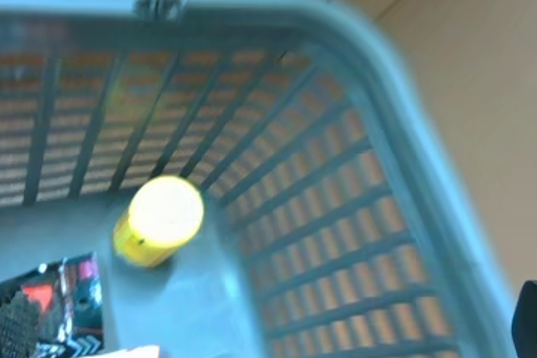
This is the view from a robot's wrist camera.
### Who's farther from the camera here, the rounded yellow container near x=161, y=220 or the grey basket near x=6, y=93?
rounded yellow container

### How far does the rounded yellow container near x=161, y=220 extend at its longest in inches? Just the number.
3.4

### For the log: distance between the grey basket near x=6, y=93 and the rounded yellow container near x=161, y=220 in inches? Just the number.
6.3

